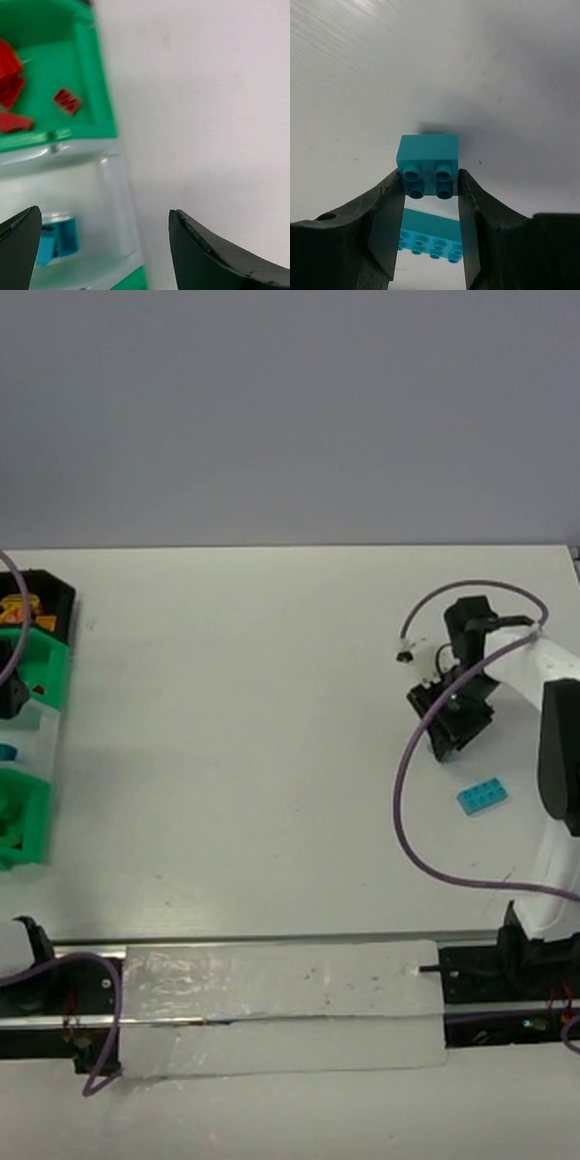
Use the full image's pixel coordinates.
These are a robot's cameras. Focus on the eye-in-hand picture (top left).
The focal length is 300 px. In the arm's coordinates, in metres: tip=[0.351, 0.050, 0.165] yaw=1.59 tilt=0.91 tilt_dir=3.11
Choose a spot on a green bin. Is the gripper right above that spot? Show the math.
Green bin: pixel (95, 85)
Spot straight below the gripper: (100, 199)
Offset right in the picture ≈ -0.007 m
Offset up in the picture ≈ 0.102 m
Picture right, in the arm's axes = (cos(yaw), sin(yaw)) = (cos(1.59), sin(1.59)) = (-0.019, 1.000)
Picture up, in the arm's axes = (-sin(yaw), cos(yaw)) = (-1.000, -0.019)
Move = offset right × picture right + offset up × picture up = -0.007 × (-0.019, 1.000) + 0.102 × (-1.000, -0.019) = (-0.102, -0.009) m
Target = tip + move = (0.351, 0.050) + (-0.102, -0.009) = (0.249, 0.041) m
Length of the move = √((-0.102)² + (-0.009)²) = 0.102 m
Lined up (within 0.02 m)? 0.102 ≥ 0.02, so no
